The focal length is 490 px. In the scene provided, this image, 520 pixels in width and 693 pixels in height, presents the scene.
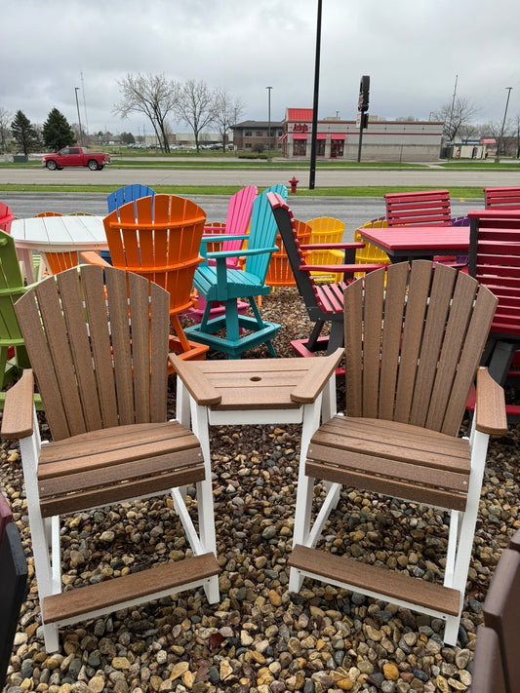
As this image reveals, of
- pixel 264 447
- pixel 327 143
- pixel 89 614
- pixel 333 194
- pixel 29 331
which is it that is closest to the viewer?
pixel 89 614

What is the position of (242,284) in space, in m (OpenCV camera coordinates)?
(-0.14, -0.48, 3.79)

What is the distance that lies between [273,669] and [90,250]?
3.10m

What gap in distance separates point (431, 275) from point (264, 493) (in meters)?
1.40

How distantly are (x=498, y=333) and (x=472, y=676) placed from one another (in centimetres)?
271

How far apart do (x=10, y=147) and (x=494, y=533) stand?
188 ft

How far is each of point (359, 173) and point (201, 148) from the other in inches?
1661

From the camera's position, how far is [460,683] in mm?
1671

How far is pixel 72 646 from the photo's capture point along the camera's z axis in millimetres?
1797

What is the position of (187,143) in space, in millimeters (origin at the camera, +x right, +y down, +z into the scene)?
(-11696, -32876, 79625)

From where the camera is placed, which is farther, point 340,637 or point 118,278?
point 118,278

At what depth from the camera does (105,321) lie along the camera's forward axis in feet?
7.42

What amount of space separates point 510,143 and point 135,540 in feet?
239

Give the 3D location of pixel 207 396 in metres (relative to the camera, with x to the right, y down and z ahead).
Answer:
(-0.20, 0.19, 1.84)

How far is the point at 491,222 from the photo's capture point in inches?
109

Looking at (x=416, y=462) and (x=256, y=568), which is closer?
(x=416, y=462)

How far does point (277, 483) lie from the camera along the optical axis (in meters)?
2.69

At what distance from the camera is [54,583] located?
1858mm

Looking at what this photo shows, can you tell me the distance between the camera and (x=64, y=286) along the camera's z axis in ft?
7.17

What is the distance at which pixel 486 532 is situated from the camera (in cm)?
234

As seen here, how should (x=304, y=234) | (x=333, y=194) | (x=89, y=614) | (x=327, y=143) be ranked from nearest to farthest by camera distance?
(x=89, y=614)
(x=304, y=234)
(x=333, y=194)
(x=327, y=143)

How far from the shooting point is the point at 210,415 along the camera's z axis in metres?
1.90

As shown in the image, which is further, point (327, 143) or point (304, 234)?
point (327, 143)
